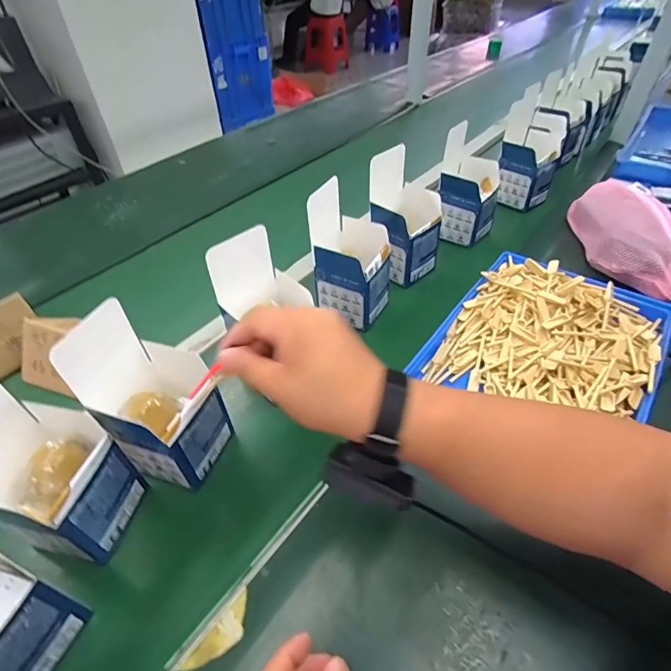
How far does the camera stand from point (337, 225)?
0.58 metres

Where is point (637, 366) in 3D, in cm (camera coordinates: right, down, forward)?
(34.7, 3.6, 47.7)

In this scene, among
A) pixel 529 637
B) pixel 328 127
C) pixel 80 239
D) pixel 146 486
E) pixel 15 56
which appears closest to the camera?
pixel 529 637

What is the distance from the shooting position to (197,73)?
2075 millimetres

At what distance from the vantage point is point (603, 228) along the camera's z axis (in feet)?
2.12

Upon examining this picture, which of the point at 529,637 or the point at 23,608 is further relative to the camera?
the point at 529,637

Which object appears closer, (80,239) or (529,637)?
(529,637)

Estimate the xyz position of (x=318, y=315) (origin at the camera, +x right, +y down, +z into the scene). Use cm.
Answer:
(-1.2, -1.5, 29.9)

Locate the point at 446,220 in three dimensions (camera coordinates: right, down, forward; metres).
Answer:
(0.197, -0.203, 0.733)

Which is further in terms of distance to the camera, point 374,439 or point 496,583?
point 496,583

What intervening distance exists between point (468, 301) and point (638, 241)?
282 mm

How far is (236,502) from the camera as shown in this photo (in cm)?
48.2

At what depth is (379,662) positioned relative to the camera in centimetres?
32.9

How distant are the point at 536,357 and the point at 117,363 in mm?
459

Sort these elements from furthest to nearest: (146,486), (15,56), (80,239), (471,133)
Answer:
(15,56)
(471,133)
(80,239)
(146,486)

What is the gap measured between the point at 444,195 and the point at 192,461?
57.5 cm

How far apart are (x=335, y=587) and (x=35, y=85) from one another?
89.91 inches

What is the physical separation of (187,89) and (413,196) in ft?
6.46

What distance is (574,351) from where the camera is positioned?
49.4cm

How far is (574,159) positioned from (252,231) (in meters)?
0.91

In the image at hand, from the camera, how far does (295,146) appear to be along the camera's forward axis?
1.17 metres

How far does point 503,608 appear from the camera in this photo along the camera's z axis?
347 mm

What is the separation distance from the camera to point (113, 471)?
1.245 feet
